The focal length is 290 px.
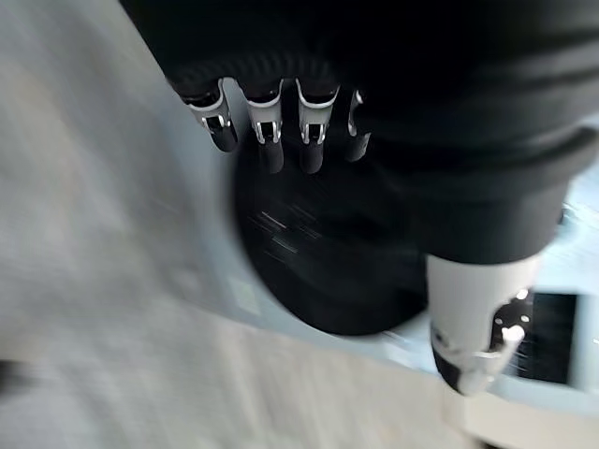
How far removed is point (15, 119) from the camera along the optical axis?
455 millimetres

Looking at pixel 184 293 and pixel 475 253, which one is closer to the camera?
pixel 475 253

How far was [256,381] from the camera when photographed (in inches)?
37.10

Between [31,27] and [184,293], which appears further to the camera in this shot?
[184,293]

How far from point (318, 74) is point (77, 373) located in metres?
0.71

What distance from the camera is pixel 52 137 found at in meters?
0.50

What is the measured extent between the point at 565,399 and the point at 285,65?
21.43 inches

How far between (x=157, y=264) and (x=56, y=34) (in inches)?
17.59

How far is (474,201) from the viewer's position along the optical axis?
0.09 metres

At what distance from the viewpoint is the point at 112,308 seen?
593mm

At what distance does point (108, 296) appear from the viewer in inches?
23.03

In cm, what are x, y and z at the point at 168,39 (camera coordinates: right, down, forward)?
(-3.2, -4.7, 6.7)

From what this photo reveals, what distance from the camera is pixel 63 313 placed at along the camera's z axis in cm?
52.7

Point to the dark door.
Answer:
(328, 253)

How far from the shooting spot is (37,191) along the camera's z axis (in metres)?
0.49

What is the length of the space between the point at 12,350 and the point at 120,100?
48.1 cm

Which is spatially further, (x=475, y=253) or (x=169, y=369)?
(x=169, y=369)

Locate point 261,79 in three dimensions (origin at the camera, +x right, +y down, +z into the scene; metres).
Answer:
(-0.012, -0.044, 0.080)
